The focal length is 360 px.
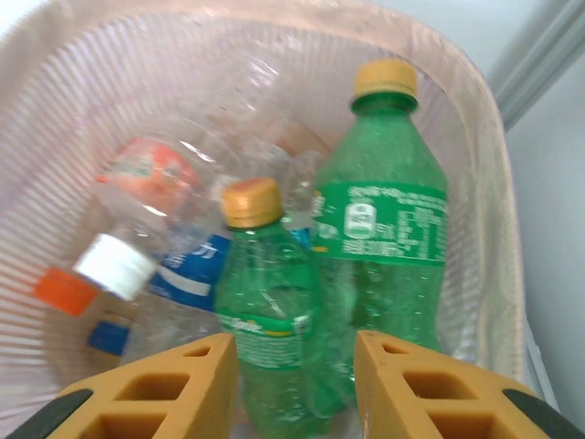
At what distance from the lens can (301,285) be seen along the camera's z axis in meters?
0.174

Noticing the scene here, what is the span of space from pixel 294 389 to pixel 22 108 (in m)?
0.202

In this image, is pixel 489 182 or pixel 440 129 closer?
pixel 489 182

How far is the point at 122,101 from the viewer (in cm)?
23.4

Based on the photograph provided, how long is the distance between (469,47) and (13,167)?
479mm

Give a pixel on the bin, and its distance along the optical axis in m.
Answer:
(494, 219), 0.155 m

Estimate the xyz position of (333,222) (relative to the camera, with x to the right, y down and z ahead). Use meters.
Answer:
(0.017, 0.002, 0.153)

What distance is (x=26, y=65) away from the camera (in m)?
0.182

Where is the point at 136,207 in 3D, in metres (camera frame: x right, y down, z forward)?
(-0.096, -0.007, 0.220)

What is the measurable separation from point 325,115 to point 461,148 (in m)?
0.100

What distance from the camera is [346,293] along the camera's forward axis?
6.01 inches

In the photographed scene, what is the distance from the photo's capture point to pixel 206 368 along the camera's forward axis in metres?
0.072

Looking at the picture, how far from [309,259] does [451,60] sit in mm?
126

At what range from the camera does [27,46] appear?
7.05 inches

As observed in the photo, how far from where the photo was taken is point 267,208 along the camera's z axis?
0.562 feet

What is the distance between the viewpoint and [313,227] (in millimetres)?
169

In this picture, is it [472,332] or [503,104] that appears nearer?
[472,332]

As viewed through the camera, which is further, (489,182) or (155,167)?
(155,167)
